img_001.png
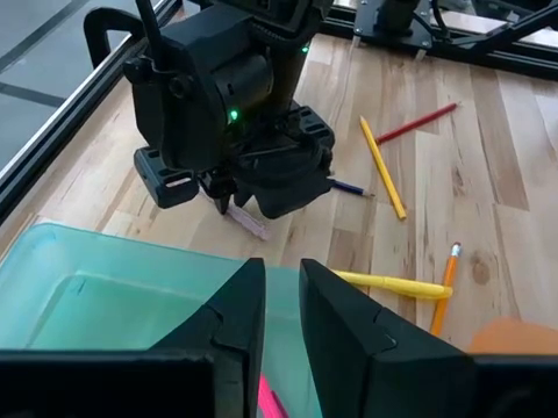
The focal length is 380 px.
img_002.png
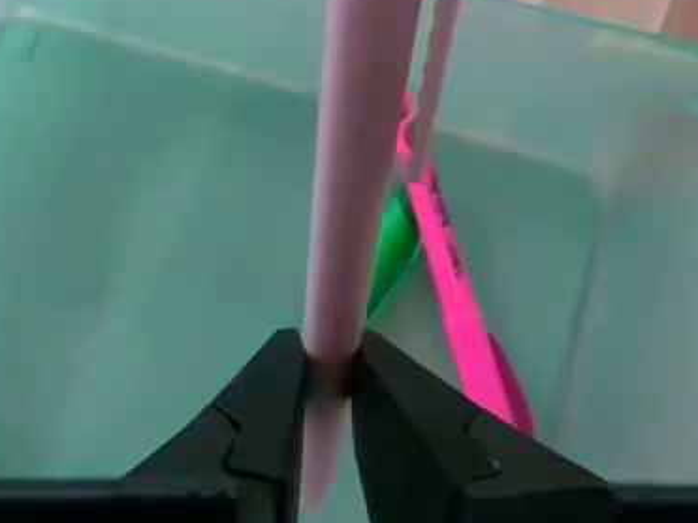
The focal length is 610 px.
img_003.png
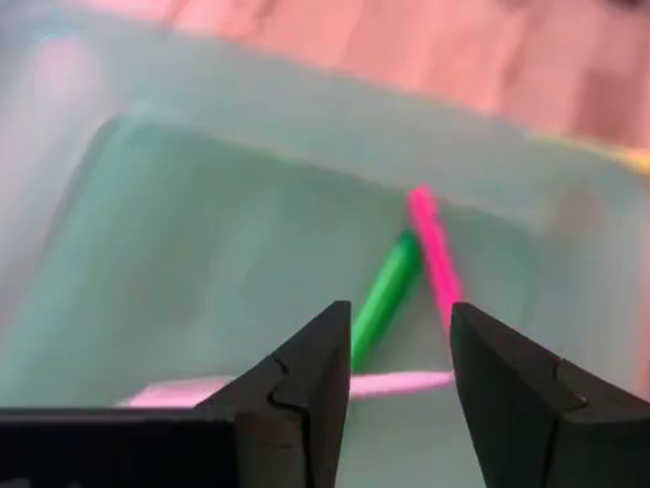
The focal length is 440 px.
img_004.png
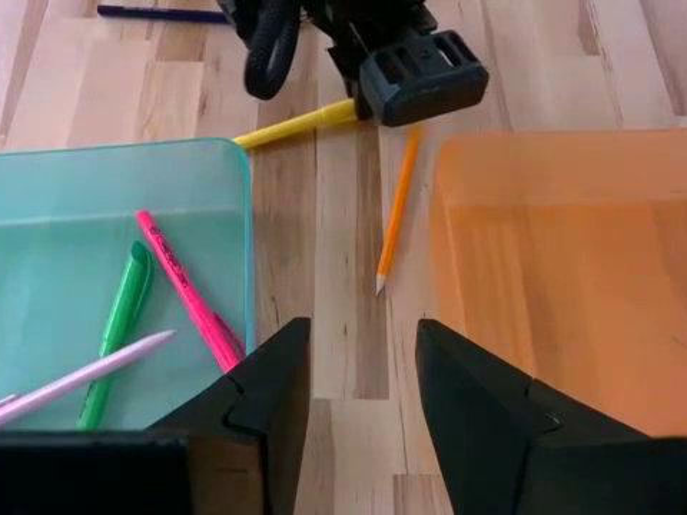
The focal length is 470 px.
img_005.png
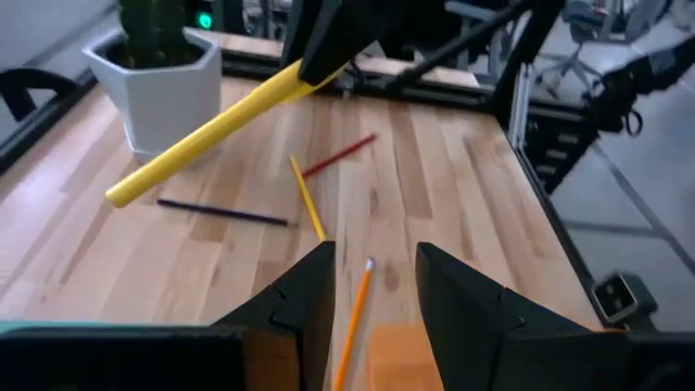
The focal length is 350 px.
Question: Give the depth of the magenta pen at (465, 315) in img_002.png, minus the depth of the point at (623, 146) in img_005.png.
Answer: -92.6 inches

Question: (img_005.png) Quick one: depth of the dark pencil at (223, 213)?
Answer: ~17.0 inches

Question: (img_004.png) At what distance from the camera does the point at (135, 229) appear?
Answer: ~11.8 inches

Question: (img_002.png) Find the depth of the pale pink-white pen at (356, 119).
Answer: ~3.0 inches

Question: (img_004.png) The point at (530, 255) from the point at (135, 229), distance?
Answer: ~10.1 inches

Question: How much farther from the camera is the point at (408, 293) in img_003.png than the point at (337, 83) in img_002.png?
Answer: 5.3 inches

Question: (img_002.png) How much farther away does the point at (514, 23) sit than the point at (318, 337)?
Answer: ~5.1 inches

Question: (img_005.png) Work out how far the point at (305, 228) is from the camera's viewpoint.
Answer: ~17.3 inches

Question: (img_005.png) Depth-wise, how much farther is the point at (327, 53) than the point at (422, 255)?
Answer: ~2.9 inches

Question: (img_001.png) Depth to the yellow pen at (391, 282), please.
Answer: ~13.9 inches

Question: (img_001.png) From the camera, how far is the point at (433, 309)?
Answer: ~14.0 inches

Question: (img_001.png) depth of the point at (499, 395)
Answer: ~1.5 inches

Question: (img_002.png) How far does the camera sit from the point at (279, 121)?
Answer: ~8.4 inches

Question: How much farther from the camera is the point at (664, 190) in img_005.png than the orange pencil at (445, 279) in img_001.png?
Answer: 72.6 inches

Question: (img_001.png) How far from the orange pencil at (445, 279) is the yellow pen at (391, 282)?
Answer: ~2.5 inches

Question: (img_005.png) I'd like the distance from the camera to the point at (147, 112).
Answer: ~16.1 inches

